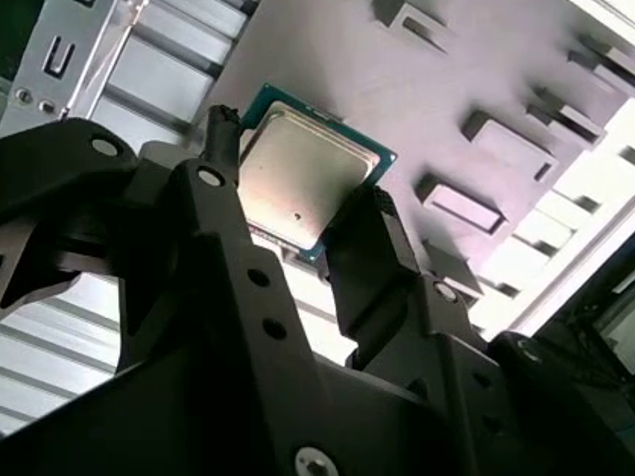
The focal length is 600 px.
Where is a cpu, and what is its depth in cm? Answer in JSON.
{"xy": [306, 180], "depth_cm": 14.8}
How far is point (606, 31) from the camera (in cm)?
33.0
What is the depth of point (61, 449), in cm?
6.1
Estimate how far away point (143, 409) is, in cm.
7.0
